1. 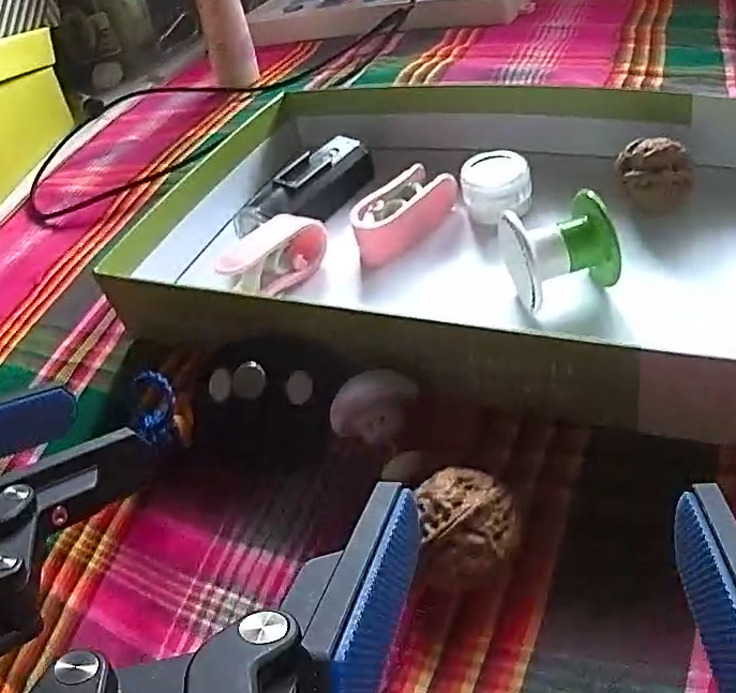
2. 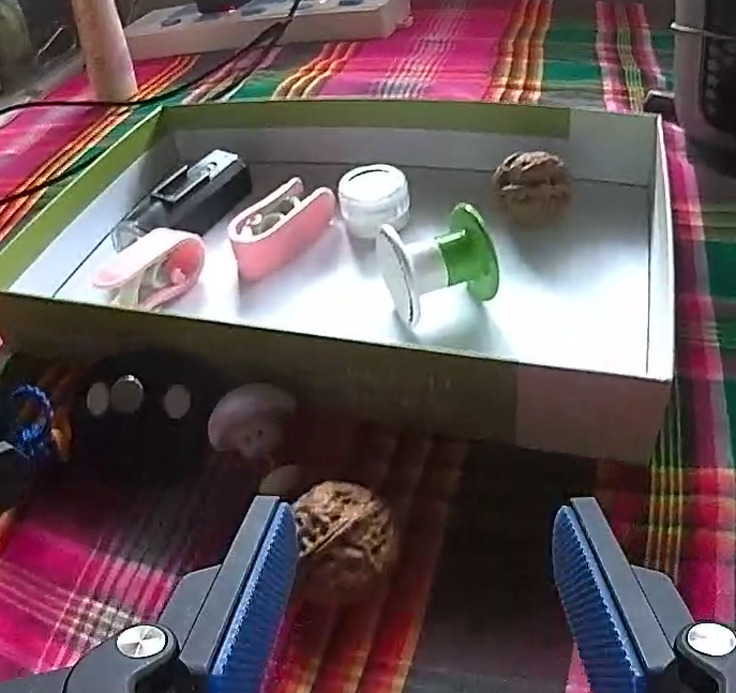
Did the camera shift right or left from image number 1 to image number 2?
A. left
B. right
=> B
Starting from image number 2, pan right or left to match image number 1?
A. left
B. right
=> A
